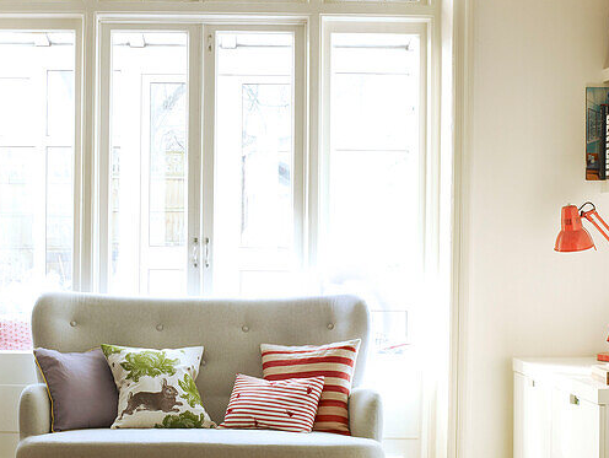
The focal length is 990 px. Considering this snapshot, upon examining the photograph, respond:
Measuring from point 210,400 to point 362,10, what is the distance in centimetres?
182

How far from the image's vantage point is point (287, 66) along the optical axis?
4.41 m

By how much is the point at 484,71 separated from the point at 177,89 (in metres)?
1.32

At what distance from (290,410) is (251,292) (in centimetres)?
75

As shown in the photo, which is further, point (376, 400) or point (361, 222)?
point (361, 222)

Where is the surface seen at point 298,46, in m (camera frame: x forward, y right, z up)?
(4.40, -0.03, 0.81)

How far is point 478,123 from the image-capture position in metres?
4.20

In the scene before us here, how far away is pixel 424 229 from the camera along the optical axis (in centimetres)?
442

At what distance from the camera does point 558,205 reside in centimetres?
423

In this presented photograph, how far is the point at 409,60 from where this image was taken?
4480 millimetres

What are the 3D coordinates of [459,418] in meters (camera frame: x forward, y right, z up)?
(4.17, 0.64, -0.78)

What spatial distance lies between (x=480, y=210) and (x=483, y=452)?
3.29 feet

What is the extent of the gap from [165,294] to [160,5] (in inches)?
50.0

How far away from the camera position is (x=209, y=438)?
3548mm

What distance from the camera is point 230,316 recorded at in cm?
410

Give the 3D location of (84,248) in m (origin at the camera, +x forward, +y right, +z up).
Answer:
(4.24, -0.96, -0.09)

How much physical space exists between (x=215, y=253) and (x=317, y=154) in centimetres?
62

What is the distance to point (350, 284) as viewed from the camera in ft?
14.5

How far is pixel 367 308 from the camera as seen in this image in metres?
4.10
